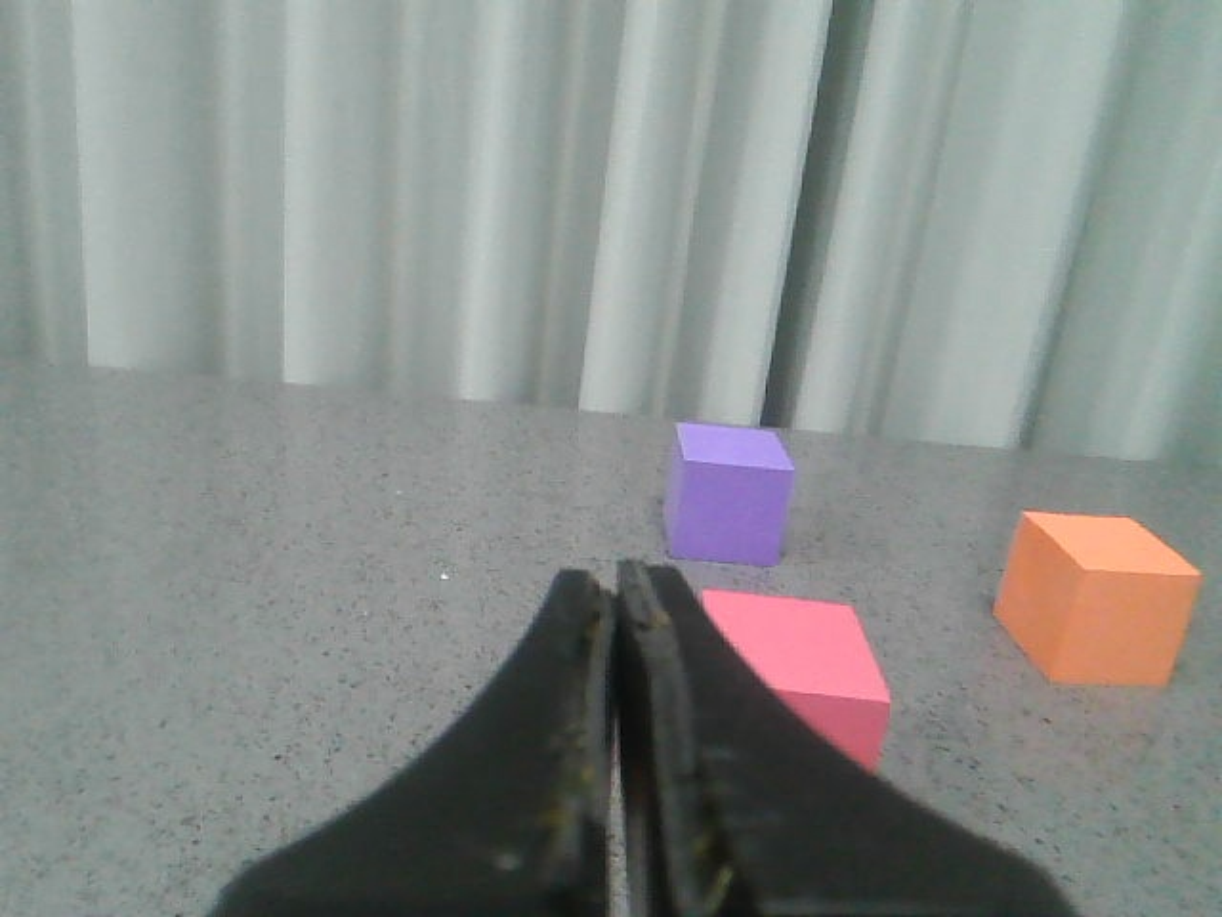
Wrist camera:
Is the list [the orange cube at (1096,597), the purple cube at (732,472)] already sorted by image x from smallest to largest, with x growing rightward?
no
If a push sent the orange cube at (1096,597) sliding away from the purple cube at (732,472), which direction would it head from the camera's viewpoint, left or right?
right
